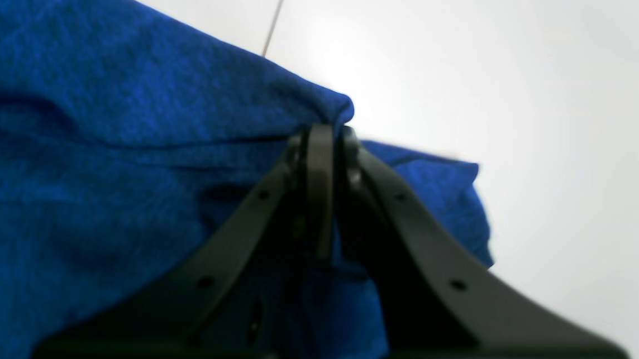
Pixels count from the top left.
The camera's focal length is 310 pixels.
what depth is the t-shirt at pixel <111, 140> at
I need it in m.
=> 0.112 metres
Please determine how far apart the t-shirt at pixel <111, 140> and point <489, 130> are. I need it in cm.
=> 16.7 centimetres
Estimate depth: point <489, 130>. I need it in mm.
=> 153 millimetres
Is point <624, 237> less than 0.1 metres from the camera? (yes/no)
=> No
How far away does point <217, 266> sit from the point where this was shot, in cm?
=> 6.2 centimetres
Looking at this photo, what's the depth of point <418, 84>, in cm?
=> 14.5 centimetres
